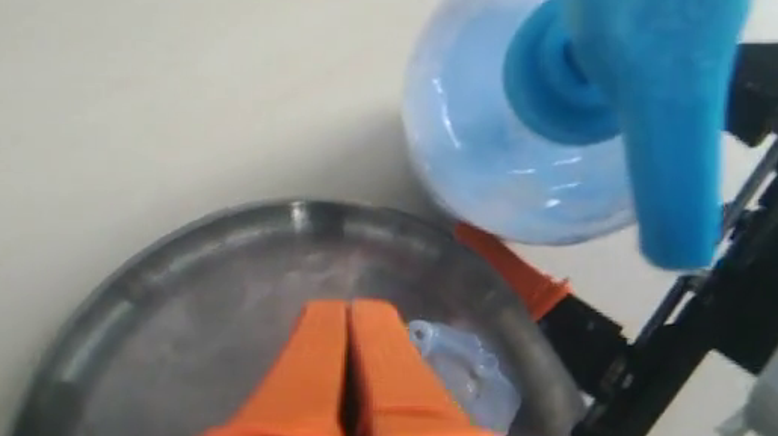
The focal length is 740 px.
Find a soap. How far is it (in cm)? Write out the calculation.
Position in the image: (470, 371)
Edges: (433, 323), (511, 423)
Apparent size = √((511 − 433)² + (423 − 323)²) = 127 px
True size ≈ 5.7 cm
Depth = focal length × true size ÷ apparent size = 740 × 5.7 ÷ 127 = 33.2 cm
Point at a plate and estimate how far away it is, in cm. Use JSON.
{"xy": [166, 349], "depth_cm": 35.4}
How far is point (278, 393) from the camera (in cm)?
8.7
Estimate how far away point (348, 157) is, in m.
0.40
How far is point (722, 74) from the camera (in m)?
0.11
